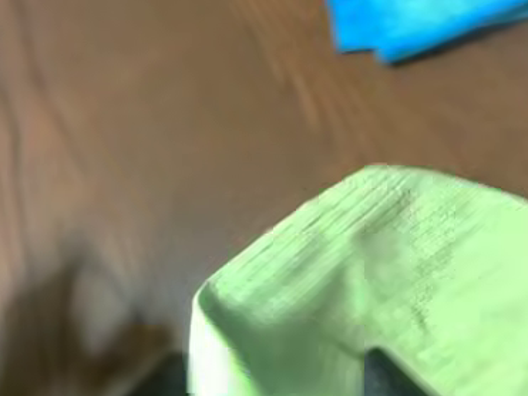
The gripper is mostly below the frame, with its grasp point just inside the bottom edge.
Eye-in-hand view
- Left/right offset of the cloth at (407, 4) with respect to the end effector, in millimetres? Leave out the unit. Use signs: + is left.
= -102
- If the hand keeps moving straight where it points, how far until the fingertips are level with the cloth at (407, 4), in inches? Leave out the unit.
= 12.1
